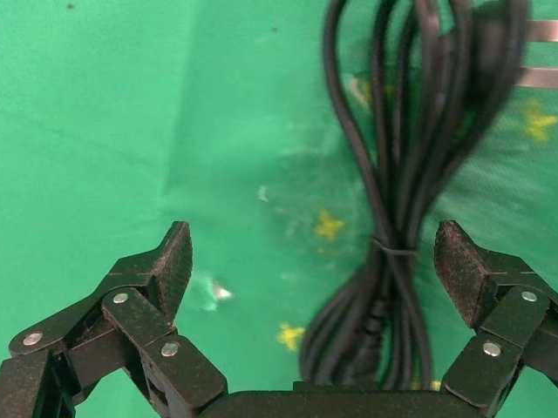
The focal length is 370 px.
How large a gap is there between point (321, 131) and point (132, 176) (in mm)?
106

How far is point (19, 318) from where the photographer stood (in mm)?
241

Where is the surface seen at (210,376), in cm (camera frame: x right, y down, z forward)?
(-1.4, 3.5, 7.8)

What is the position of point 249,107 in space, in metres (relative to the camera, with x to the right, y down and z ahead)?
(-0.015, -0.051, 0.188)

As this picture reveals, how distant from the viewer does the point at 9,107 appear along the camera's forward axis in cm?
20.9

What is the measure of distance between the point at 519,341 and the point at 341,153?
0.118 meters

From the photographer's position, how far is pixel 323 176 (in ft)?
0.623

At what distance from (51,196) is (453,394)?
0.222 m

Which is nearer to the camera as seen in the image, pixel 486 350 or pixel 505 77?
pixel 486 350

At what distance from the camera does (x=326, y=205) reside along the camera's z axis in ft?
0.633

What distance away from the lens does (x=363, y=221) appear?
193mm

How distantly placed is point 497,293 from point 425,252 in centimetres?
8.3

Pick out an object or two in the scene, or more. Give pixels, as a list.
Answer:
- cable (404, 173)

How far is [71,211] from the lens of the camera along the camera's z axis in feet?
0.713

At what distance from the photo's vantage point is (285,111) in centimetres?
18.5

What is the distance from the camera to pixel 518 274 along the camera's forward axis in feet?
0.381

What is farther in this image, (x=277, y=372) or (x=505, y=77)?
(x=277, y=372)
